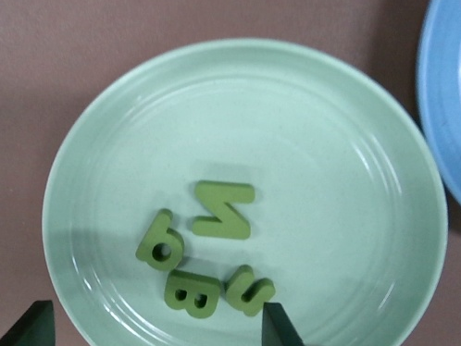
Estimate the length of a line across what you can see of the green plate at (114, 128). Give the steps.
Actual span ≈ 19.5 cm
Edges: (48, 267), (436, 170)
Apparent span = √((436 - 48)² + (267 - 170)²) = 400 px
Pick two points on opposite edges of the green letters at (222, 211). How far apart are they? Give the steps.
Actual span ≈ 3.1 cm
Edges: (221, 238), (225, 183)
Apparent span = √((225 - 221)² + (238 - 183)²) = 55 px
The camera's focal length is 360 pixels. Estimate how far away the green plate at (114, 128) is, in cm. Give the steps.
Depth = focal length × actual span / apparent span = 360 × 19.5 / 400 = 17.6 cm
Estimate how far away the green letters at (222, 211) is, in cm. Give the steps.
Depth = focal length × actual span / apparent span = 360 × 3.1 / 55 = 20.3 cm
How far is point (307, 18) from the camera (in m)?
0.174
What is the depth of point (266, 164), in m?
0.189
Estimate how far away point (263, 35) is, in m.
0.178
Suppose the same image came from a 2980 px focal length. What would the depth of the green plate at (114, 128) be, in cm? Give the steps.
Depth = focal length × actual span / apparent span = 2980 × 19.5 / 400 = 145.3 cm
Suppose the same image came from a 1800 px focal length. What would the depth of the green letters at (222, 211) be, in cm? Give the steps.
Depth = focal length × actual span / apparent span = 1800 × 3.1 / 55 = 101.5 cm
